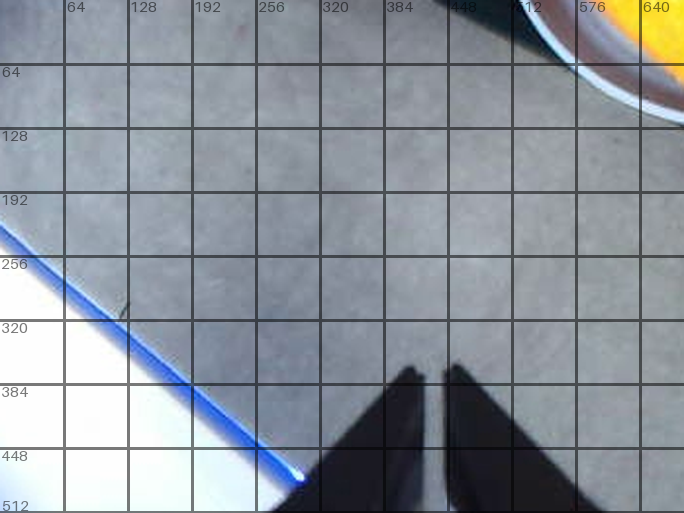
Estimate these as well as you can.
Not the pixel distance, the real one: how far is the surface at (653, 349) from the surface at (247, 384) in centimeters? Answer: Roughly 17.0 cm.
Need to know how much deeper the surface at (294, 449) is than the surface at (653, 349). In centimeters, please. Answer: 6.6 cm.
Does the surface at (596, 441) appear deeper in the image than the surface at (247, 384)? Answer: No
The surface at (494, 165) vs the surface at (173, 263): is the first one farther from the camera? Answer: No
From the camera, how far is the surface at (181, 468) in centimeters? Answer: Somewhere near 39.2 cm.
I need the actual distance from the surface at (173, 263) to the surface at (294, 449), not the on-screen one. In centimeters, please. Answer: Somewhere around 10.5 cm.
